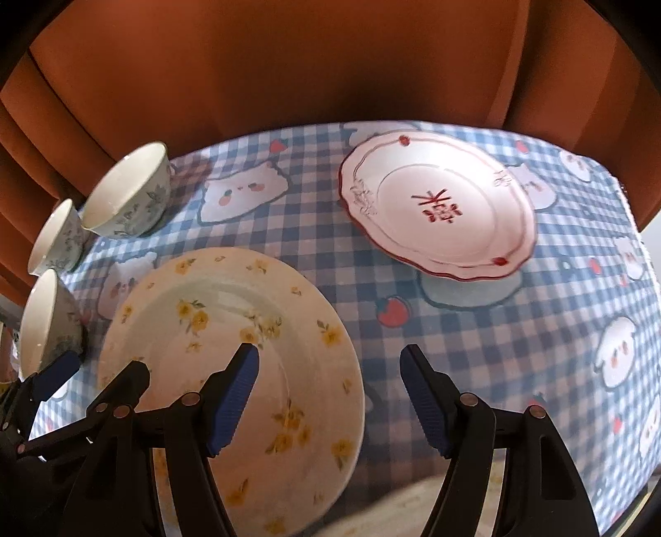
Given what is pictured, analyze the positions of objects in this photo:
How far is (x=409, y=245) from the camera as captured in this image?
18.4 centimetres

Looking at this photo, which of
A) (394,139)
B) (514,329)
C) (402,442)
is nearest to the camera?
(402,442)

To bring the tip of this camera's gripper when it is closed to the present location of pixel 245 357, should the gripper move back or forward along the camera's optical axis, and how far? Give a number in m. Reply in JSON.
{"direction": "back", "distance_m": 0.032}

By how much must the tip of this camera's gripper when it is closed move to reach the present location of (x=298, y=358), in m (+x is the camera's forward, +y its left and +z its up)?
(0.009, 0.018, -0.006)

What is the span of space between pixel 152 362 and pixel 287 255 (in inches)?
5.45

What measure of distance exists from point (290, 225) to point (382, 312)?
0.11 metres

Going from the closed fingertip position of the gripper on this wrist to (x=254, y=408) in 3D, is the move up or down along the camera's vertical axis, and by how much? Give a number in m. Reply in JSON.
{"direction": "down", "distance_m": 0.042}

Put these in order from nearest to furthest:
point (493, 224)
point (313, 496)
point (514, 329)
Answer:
point (313, 496) → point (514, 329) → point (493, 224)

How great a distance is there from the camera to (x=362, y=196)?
0.19 metres

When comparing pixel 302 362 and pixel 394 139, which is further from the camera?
pixel 394 139

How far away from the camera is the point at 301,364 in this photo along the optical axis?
136mm

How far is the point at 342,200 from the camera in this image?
0.579 feet

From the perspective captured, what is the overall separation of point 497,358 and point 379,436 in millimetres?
99

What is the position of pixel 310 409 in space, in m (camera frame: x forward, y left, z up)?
(0.124, 0.010, -0.067)

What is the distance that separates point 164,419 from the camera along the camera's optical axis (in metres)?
0.06

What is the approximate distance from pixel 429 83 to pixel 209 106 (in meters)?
0.27

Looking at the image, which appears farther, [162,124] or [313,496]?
[162,124]

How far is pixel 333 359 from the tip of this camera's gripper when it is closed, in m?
0.004

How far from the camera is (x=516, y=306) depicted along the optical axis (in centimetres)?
16.2

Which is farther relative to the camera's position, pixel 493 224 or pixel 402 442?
pixel 493 224

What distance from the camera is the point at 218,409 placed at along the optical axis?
0.07 metres

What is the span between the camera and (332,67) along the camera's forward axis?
0.20m

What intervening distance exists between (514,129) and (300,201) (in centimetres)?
33.8

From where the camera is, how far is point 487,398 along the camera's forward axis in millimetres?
136

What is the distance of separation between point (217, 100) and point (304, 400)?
0.33 meters

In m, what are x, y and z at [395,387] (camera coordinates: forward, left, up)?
(0.148, -0.042, -0.066)

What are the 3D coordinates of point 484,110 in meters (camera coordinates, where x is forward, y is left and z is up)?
(0.229, -0.204, 0.227)
